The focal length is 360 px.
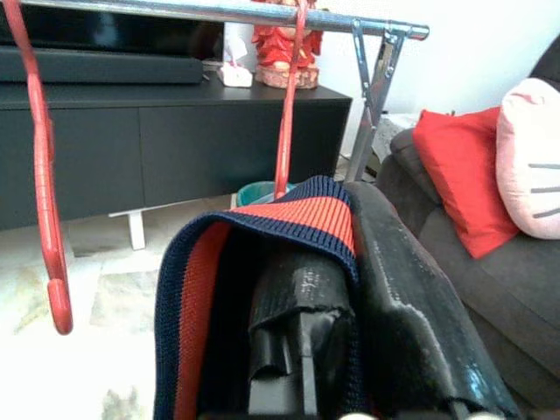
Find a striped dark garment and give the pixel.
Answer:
(262, 227)

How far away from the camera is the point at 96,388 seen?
2.678ft

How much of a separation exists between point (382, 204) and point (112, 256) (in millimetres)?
1271

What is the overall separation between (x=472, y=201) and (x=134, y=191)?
902mm

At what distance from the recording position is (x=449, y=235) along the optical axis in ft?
3.02

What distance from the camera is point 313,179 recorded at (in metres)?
0.08

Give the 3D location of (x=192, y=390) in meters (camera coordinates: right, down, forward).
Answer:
(-0.020, 0.041, 0.077)

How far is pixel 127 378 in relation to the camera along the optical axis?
0.85 meters

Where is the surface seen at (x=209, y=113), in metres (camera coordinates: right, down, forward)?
(-0.214, -0.264, 1.040)

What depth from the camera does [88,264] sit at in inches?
44.87

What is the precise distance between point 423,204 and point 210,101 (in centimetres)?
67.0

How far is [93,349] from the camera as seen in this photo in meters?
0.90

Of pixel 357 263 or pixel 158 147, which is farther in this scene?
pixel 158 147

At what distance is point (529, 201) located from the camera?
0.76 metres

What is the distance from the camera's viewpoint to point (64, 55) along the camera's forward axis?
0.91 m

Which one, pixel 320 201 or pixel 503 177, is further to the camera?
pixel 503 177

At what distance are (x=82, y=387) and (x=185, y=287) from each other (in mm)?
955
